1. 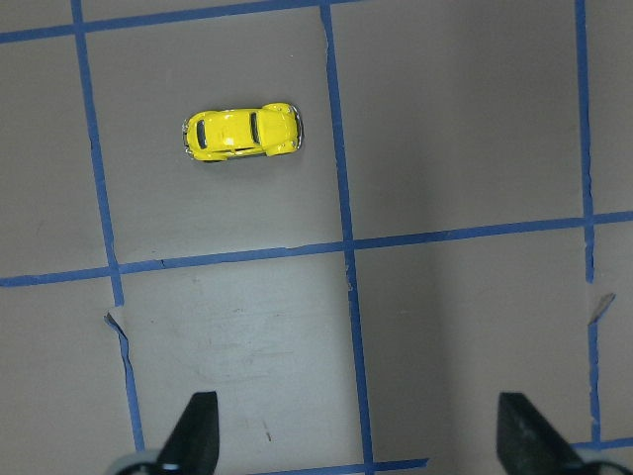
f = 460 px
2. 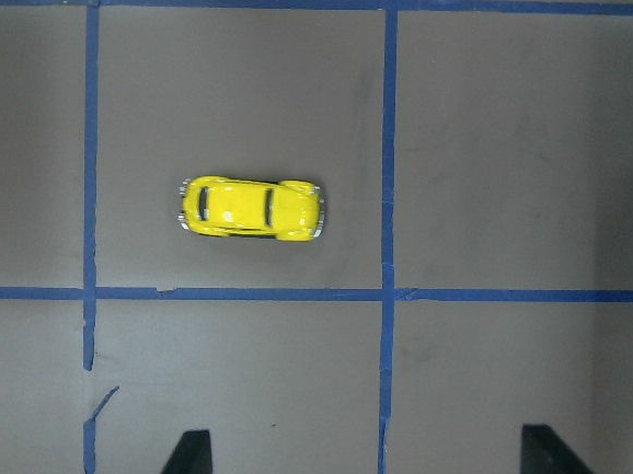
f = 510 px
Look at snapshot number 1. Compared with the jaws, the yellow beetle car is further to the left in the image.
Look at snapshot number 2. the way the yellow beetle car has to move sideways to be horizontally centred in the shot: right.
